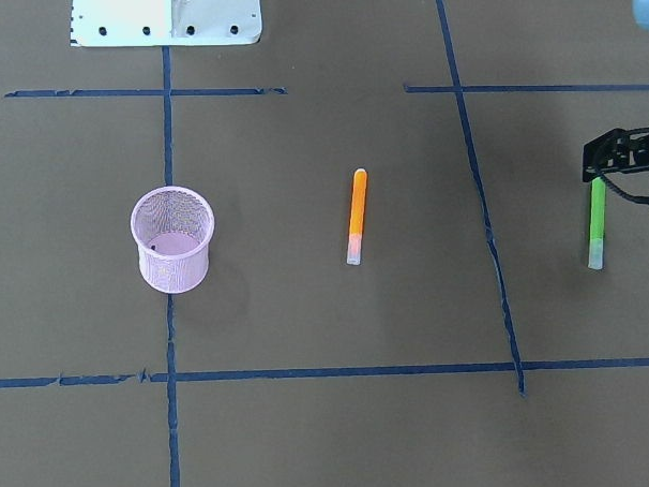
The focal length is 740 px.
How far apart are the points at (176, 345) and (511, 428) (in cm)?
38.9
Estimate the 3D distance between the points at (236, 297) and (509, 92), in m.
0.49
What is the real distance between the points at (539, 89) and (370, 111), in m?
0.24
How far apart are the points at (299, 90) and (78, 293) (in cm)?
41.1
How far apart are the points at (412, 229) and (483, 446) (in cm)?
27.7
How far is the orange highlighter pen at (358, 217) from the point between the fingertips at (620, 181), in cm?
31.8
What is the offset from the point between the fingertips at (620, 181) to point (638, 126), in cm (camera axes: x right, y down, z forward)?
8.7, -9.3, 11.6
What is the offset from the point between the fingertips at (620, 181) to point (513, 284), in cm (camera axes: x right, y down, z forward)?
-12.8, 12.5, 0.6
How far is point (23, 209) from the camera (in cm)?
91.8
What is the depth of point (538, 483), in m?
0.81
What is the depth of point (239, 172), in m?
0.95
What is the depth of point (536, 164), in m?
0.97
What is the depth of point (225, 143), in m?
0.97
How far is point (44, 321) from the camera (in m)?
0.85
